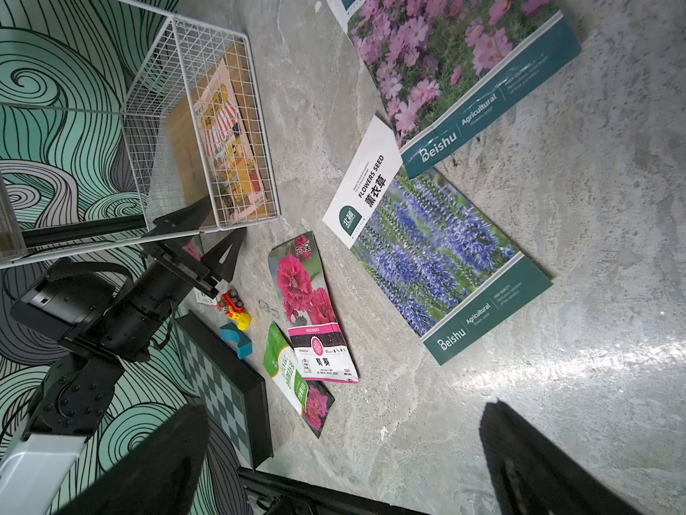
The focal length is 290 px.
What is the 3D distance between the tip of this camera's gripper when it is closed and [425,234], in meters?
0.168

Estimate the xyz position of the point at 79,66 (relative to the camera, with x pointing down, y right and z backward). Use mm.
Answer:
(-289, -429, -456)

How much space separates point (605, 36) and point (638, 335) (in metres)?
0.150

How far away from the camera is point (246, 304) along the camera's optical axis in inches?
19.48

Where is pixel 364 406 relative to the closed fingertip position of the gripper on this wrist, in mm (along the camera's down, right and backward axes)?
(114, 26, -247)

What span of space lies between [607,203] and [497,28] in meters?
0.112

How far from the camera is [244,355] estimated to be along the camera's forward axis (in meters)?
0.522

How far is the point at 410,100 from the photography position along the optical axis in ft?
0.690

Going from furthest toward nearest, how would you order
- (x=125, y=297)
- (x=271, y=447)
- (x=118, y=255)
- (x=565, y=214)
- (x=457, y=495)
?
(x=118, y=255) → (x=271, y=447) → (x=125, y=297) → (x=457, y=495) → (x=565, y=214)

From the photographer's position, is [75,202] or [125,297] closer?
[125,297]

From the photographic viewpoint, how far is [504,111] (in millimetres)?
176

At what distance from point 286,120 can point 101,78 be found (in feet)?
1.395

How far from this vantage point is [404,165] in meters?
0.224

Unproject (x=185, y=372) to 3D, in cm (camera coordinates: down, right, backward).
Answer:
(28.1, -41.3, -75.1)

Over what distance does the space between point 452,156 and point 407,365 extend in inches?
7.15

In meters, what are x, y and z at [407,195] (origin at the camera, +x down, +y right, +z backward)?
(-0.048, 0.052, -0.237)

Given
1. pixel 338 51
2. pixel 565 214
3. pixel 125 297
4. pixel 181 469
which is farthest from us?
pixel 125 297

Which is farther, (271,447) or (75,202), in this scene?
(75,202)

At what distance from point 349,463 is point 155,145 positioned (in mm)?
638

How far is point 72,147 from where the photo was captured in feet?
1.865

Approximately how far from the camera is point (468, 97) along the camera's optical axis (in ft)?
0.610

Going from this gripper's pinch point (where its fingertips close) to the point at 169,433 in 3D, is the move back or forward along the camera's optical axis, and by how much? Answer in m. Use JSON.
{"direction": "back", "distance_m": 0.021}

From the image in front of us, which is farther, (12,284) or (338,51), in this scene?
(12,284)

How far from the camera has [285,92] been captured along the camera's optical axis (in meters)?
0.301

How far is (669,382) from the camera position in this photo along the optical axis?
162 millimetres

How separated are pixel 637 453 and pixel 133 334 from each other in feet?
1.525

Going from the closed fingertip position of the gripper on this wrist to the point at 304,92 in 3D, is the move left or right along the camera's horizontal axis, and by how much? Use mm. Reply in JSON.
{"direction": "left", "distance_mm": 37}
